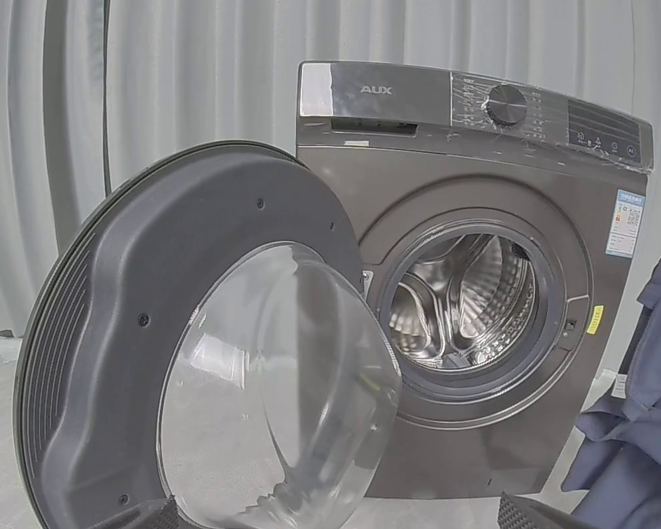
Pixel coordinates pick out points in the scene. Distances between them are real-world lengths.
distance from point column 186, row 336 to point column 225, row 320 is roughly 1.1 inches
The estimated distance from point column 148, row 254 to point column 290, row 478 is 7.2 inches.
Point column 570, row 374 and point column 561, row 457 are 17.5 inches apart.
